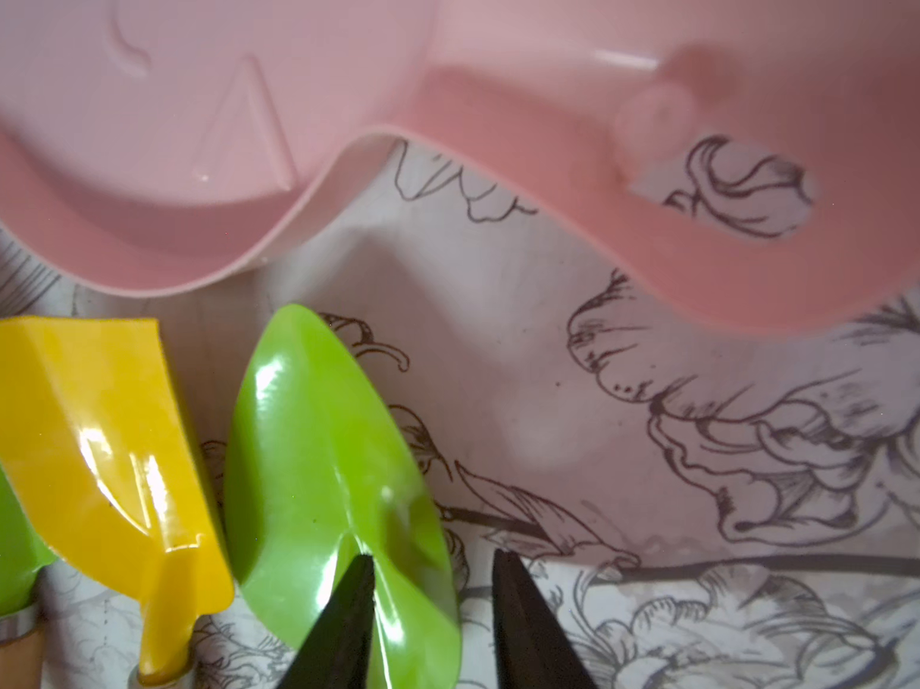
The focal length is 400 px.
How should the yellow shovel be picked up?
By its handle
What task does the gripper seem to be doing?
It seems to be reaching down to pick up one of the small hand tools.
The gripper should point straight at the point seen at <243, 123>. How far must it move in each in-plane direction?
4.8 cm left / 9.0 cm up
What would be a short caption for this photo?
Colourful small garden tools beside pink plastic
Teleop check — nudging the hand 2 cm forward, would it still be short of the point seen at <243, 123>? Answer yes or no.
yes
